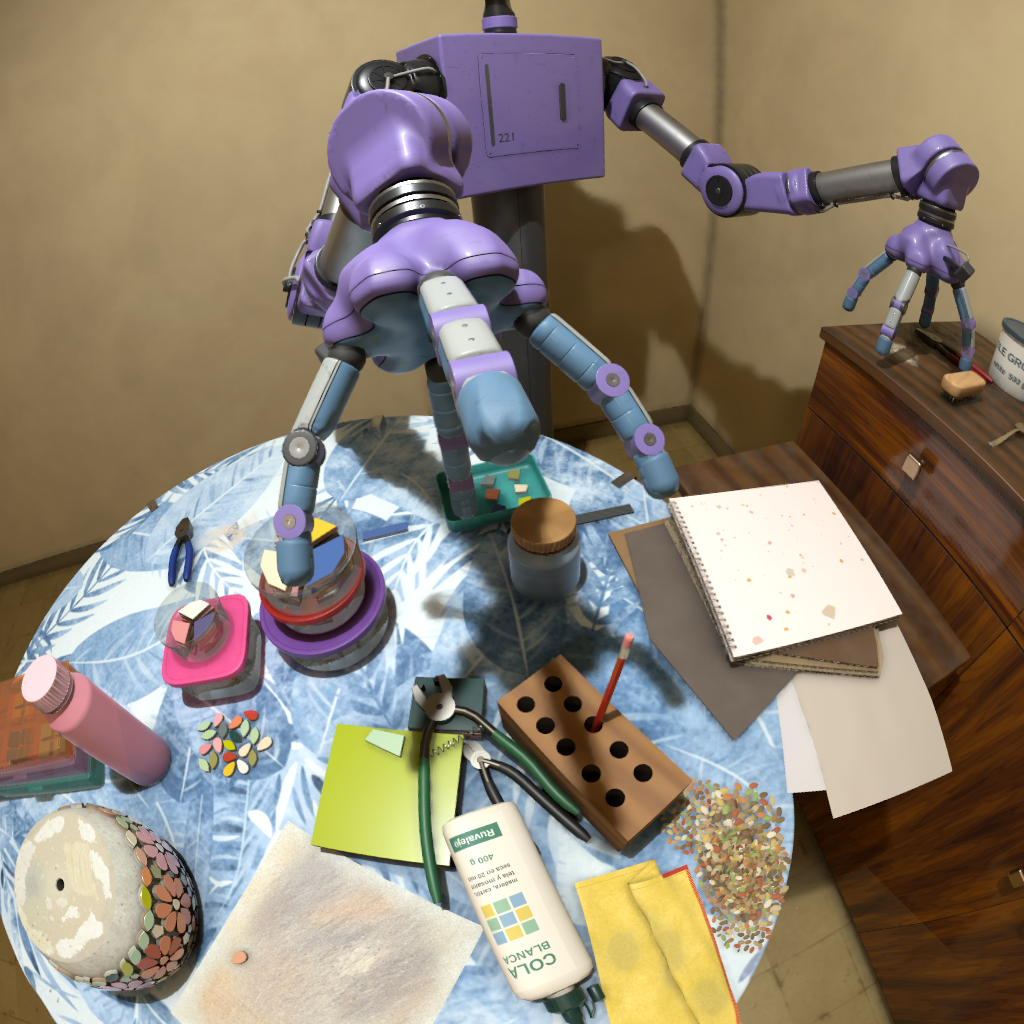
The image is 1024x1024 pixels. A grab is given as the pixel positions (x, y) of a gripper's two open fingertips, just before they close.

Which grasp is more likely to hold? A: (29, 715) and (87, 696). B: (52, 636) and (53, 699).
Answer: A

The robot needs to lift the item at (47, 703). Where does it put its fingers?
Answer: [[43, 726], [78, 666]]

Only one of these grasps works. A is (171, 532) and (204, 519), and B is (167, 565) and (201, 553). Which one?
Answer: B

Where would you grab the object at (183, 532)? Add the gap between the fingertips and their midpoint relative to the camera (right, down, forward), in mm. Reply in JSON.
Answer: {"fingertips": [[167, 558], [202, 546]], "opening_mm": 67, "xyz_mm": [-518, 64, 720]}

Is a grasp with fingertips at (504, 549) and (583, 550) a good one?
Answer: Yes

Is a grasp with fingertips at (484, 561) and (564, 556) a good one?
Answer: No

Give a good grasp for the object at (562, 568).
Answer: [[505, 542], [584, 539]]

